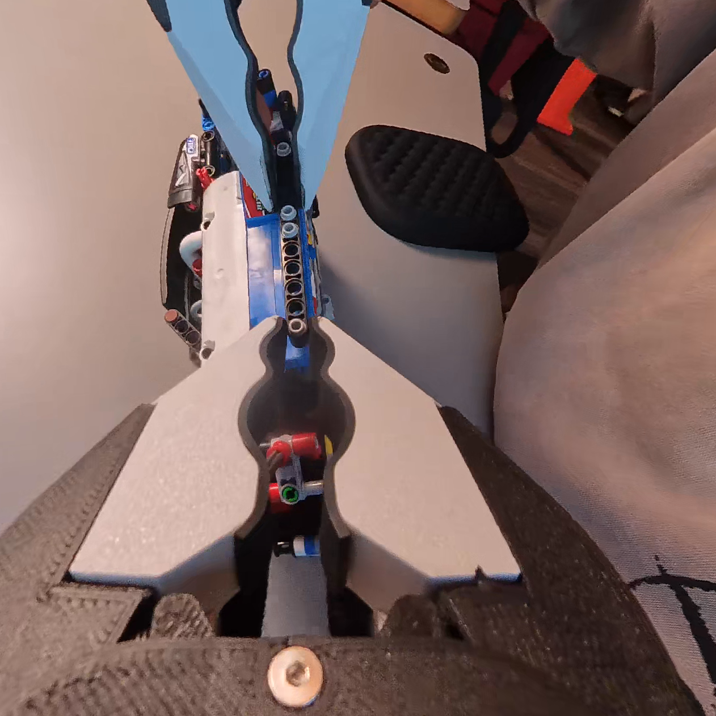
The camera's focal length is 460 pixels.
Prompt: At what distance from the camera does the spot at x=550, y=605 appear in centimetres?
Response: Approx. 6.5 cm.

Prompt: At what distance from the camera does the spot at x=451, y=233 appear in centimetres?
Response: Approx. 40.0 cm.

Prompt: At what distance from the camera does the spot at x=631, y=234 appear in centimetres?
Response: Approx. 30.2 cm.

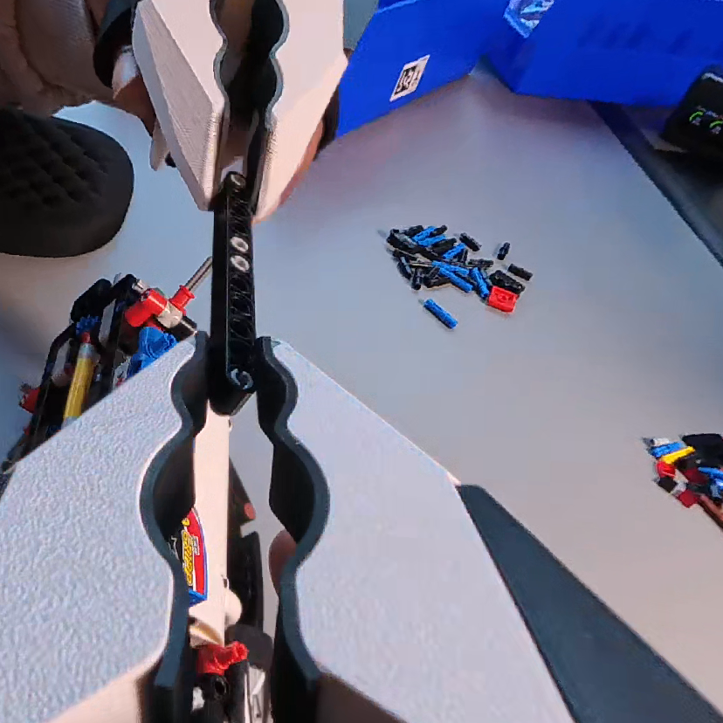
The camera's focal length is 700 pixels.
Prompt: At what distance from the camera does the spot at x=285, y=222 appear in centimetres?
Response: Approx. 47.1 cm.

Prompt: At what distance from the camera does the spot at x=558, y=106 appear in centimetres?
Response: Approx. 71.0 cm.

Prompt: At what distance from the camera does the spot at x=457, y=396 appear in centimetres?
Response: Approx. 40.0 cm.

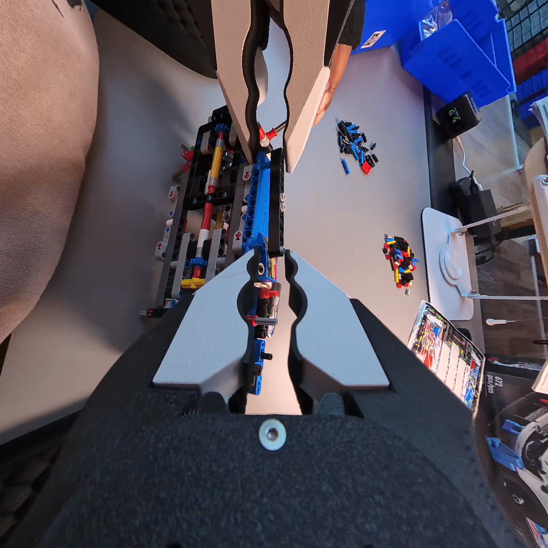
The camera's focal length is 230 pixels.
Prompt: At what distance from the camera does the spot at x=348, y=123 appear in centimetres?
Response: Approx. 38.1 cm.

Prompt: At what distance from the camera does the spot at x=202, y=175 appear in centimetres?
Response: Approx. 21.2 cm.

Prompt: At what distance from the camera does the spot at x=417, y=32 appear in centimetres?
Response: Approx. 45.7 cm.

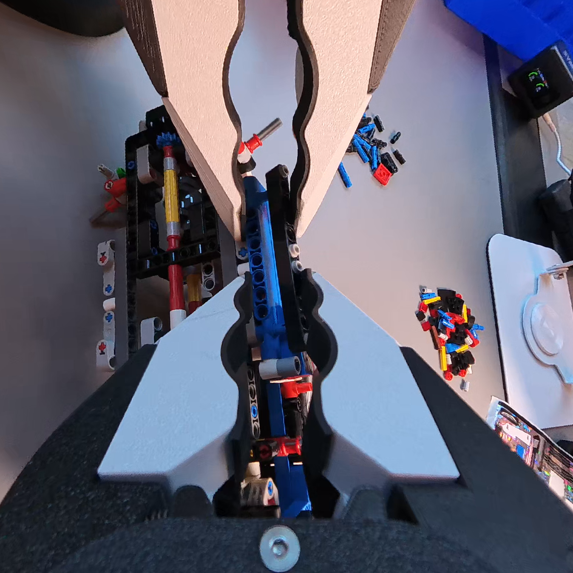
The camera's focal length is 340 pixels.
Prompt: At what distance from the camera does the spot at x=23, y=417 appear in centimetres?
Response: Approx. 17.7 cm.

Prompt: At what distance from the camera does the spot at x=339, y=421 appear in centimetres?
Response: Approx. 7.1 cm.

Prompt: At what distance from the camera does the spot at x=321, y=480 appear in centimetres?
Response: Approx. 13.5 cm.

